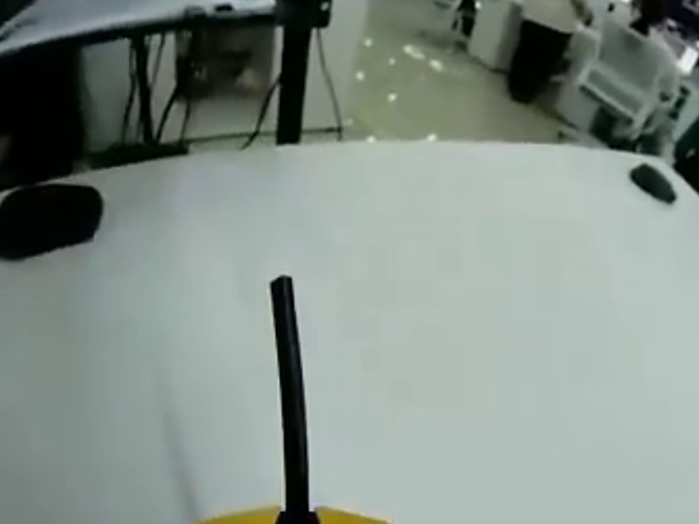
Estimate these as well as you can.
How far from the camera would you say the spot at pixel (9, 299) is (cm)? 24 centimeters
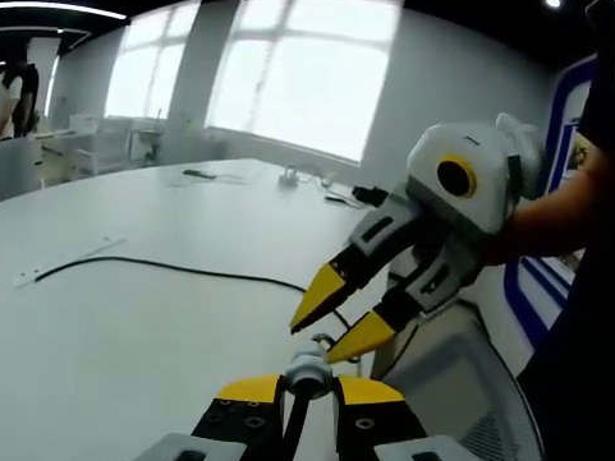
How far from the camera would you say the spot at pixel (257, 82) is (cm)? 239 centimeters
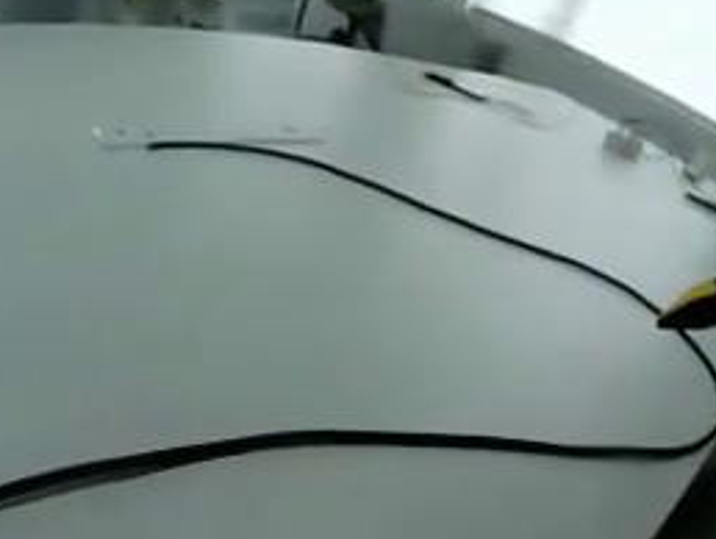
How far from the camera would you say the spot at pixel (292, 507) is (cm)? 27 centimeters
